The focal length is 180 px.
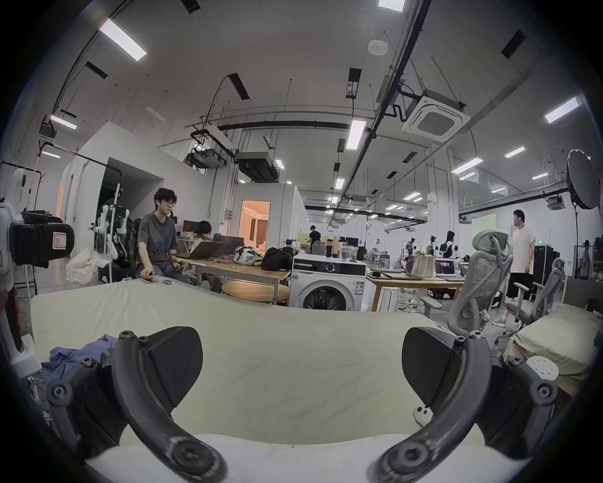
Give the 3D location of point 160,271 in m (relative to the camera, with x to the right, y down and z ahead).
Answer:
(-1.305, 0.272, 1.304)

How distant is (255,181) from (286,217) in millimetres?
1842

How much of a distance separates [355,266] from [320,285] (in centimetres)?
31.0

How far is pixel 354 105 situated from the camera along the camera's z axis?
14.005 ft

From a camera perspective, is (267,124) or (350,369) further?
(267,124)

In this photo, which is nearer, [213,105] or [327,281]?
[327,281]

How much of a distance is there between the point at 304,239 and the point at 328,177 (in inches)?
146.90

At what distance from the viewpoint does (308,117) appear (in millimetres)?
4897

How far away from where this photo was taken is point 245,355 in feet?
1.62

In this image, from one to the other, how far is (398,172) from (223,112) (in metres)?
8.25

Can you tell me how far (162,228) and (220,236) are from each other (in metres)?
0.64

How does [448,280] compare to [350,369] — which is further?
[448,280]

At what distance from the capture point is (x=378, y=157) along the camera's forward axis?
6.96 meters

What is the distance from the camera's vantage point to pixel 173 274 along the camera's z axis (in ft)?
4.64

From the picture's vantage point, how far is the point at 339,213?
8332 mm

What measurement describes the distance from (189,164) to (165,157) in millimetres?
1379

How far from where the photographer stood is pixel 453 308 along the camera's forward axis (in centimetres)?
84.4

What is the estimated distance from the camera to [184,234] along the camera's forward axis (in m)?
4.08

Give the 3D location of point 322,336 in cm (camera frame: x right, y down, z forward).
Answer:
(8.9, 41.0, 70.0)

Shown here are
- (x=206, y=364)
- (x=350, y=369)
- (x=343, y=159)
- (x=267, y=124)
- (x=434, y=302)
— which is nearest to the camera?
(x=206, y=364)

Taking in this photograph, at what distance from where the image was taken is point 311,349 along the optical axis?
0.59 m

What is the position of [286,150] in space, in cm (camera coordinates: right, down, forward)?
(-66.8, -410.3, 738.7)

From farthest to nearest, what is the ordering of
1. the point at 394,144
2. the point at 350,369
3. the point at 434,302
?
1. the point at 394,144
2. the point at 434,302
3. the point at 350,369
